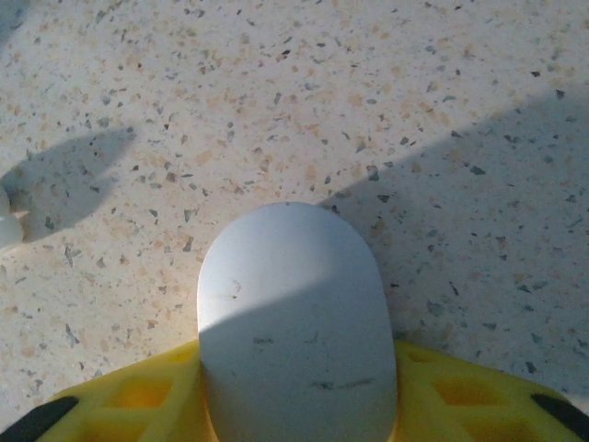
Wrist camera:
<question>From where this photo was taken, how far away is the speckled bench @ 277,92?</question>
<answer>10.7 cm</answer>
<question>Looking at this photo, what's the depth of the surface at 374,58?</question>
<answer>10.5 cm</answer>
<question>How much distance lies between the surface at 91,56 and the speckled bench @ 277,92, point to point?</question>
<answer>6.2 cm</answer>
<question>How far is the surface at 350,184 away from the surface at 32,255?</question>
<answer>9.8 cm</answer>
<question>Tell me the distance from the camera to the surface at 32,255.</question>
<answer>10.9 cm</answer>
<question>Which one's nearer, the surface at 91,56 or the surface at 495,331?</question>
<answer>the surface at 495,331</answer>
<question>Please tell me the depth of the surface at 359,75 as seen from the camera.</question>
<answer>10.5 cm</answer>
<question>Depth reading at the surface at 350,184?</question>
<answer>10.1 cm</answer>
